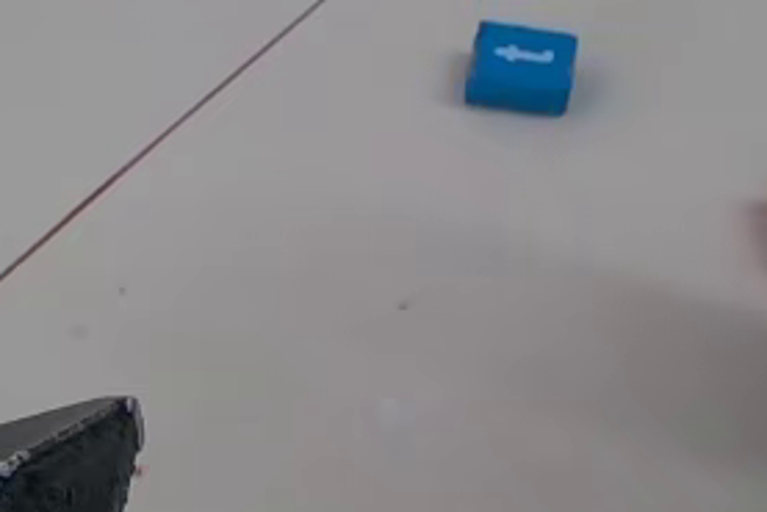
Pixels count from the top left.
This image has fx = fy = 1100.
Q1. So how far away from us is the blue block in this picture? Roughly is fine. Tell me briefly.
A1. It's 296 mm away.

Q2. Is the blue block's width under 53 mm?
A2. Yes.

